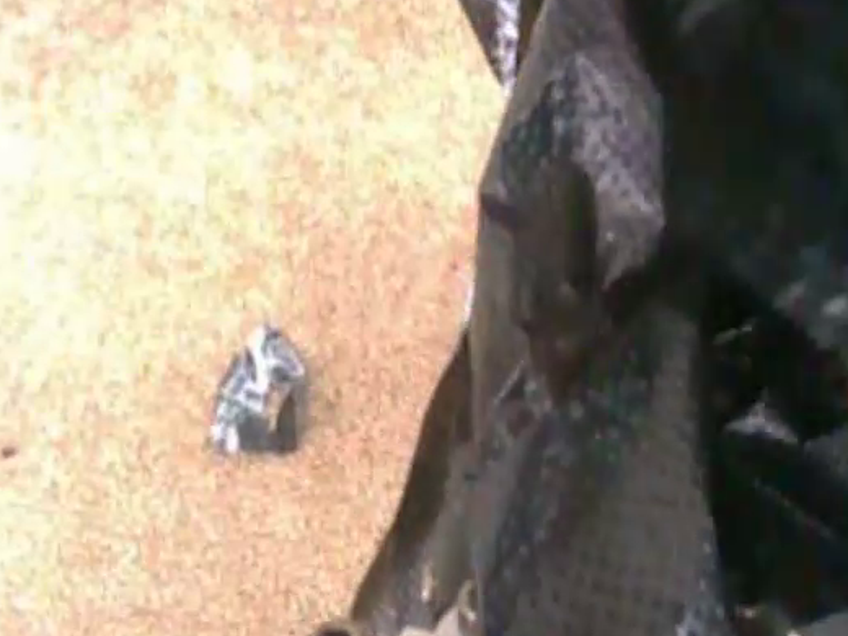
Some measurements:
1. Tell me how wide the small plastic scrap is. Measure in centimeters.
3.5
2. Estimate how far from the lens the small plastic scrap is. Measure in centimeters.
33.4
